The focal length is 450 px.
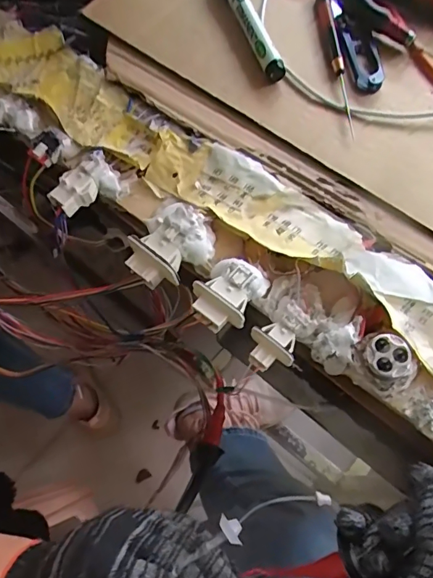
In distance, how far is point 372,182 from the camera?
0.341 metres

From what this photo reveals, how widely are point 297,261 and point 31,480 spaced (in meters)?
0.984

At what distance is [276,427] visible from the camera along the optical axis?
80.6 centimetres

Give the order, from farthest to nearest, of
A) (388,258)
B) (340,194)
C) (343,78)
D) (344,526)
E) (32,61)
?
(32,61) > (343,78) > (340,194) > (388,258) > (344,526)

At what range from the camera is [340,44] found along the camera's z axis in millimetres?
384

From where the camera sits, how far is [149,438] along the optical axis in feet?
3.433

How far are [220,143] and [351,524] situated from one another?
0.911 feet

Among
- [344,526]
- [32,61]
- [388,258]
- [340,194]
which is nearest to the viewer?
[344,526]

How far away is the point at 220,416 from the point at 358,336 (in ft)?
0.771

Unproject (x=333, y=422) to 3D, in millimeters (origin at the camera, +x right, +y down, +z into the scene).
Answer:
(120, 138, 456)

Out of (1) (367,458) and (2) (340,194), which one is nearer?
(2) (340,194)

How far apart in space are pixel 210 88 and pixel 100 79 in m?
0.092

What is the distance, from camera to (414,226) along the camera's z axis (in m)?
0.326

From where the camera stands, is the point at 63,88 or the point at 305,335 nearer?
the point at 305,335

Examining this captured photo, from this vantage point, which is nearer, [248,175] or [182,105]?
[248,175]

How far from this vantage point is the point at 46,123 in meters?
0.374

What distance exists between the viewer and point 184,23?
404 millimetres

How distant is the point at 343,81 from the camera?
1.222 feet

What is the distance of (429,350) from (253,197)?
15.7cm

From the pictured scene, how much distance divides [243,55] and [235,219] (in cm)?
15.4

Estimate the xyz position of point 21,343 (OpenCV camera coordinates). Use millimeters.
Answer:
(-324, 92, 742)

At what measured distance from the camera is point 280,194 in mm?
329

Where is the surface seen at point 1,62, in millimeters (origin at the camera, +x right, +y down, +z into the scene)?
(-188, -197, 403)
